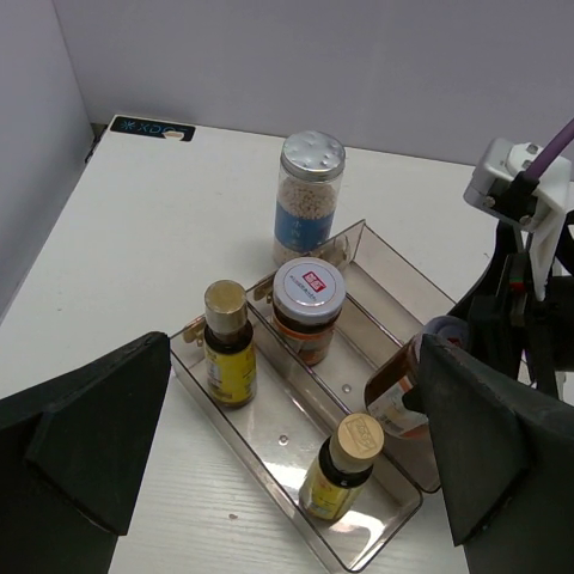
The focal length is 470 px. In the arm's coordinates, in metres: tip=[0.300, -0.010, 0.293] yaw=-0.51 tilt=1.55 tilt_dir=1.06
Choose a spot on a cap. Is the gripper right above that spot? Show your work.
Cap: at (226, 295)
Going straight down, the gripper lands at: (253, 531)
Error right in the image ~ -0.034 m
Error up in the image ~ 0.112 m
Image right, in the arm's axes = (cos(yaw), sin(yaw)) = (cos(-0.51), sin(-0.51)) = (0.873, -0.488)
Image up, in the arm's axes = (-sin(yaw), cos(yaw)) = (0.488, 0.873)
Move = error right * image right + error up * image up = -0.034 * (0.873, -0.488) + 0.112 * (0.488, 0.873) = (0.025, 0.114) m
Goal = tip + move = (0.300, -0.010) + (0.025, 0.114) = (0.325, 0.104) m
Distance to move = sqrt(0.025**2 + 0.114**2) = 0.117 m
Lined up (within 0.02 m)? 0.117 >= 0.02, so no
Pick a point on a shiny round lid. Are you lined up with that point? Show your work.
Shiny round lid: at (311, 154)
Going straight down, the gripper lands at: (253, 531)
Error right in the image ~ 0.021 m
Error up in the image ~ 0.274 m
Image right, in the arm's axes = (cos(yaw), sin(yaw)) = (cos(-0.51), sin(-0.51)) = (0.873, -0.488)
Image up, in the arm's axes = (-sin(yaw), cos(yaw)) = (0.488, 0.873)
Move = error right * image right + error up * image up = 0.021 * (0.873, -0.488) + 0.274 * (0.488, 0.873) = (0.152, 0.229) m
Goal = tip + move = (0.300, -0.010) + (0.152, 0.229) = (0.452, 0.219) m
Distance to move = sqrt(0.152**2 + 0.229**2) = 0.275 m
Lined up (within 0.02 m)? 0.275 >= 0.02, so no
